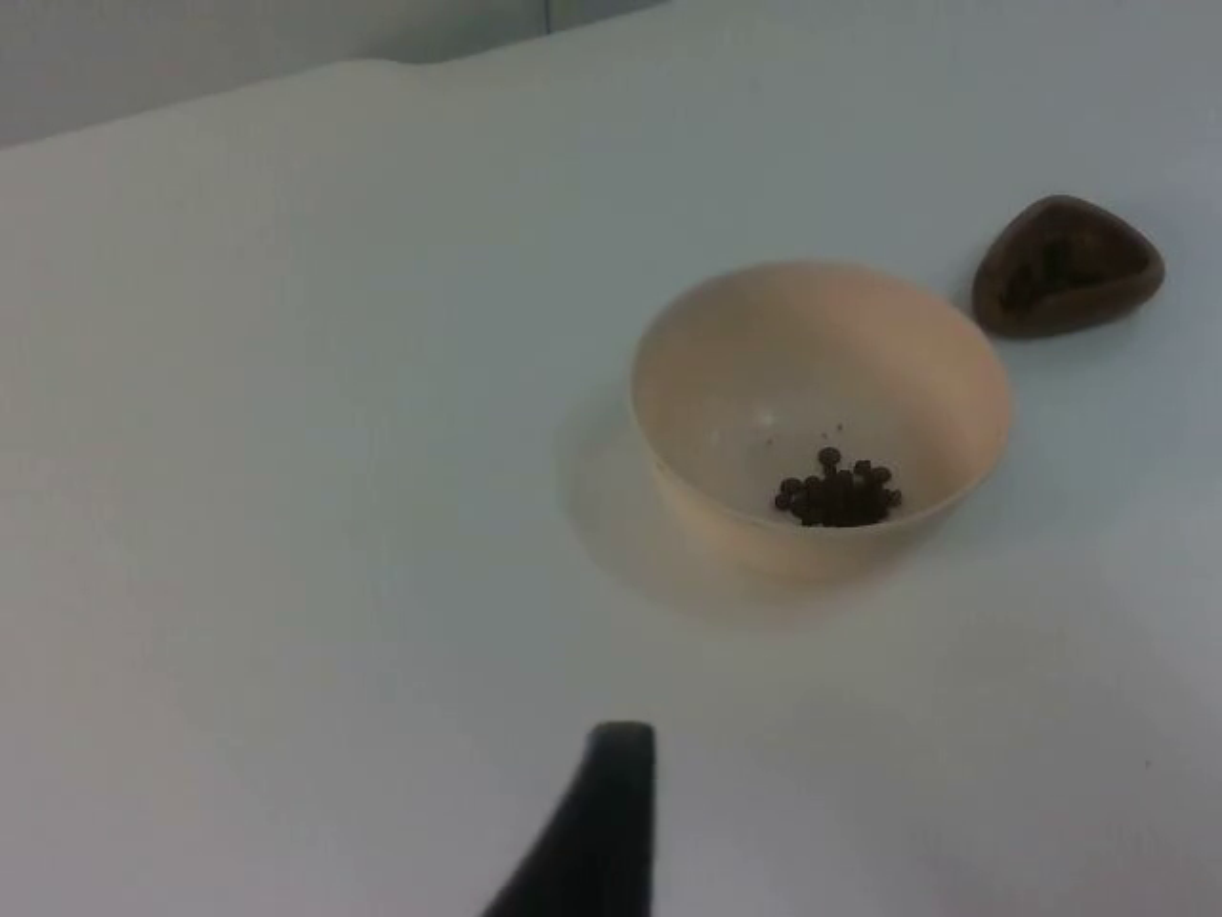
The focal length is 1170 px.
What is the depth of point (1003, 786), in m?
0.420
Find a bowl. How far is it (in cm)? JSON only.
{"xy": [774, 363], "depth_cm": 51.8}
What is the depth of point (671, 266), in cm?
60.3
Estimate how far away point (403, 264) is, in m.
0.607
